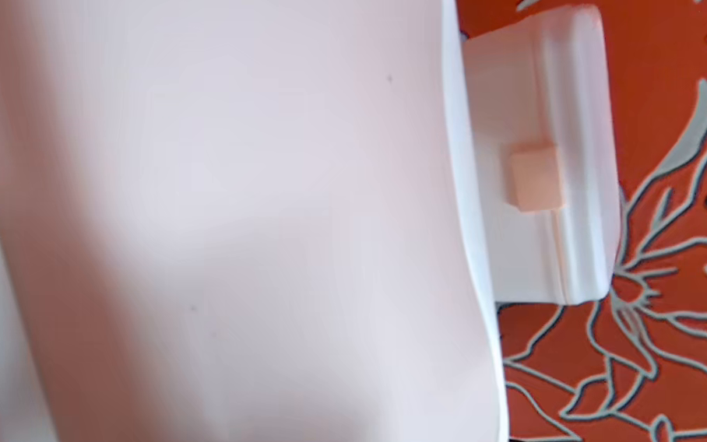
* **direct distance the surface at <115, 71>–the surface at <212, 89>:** 16 mm
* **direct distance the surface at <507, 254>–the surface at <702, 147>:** 302 mm
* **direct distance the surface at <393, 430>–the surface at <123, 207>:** 80 mm
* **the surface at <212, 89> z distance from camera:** 77 mm
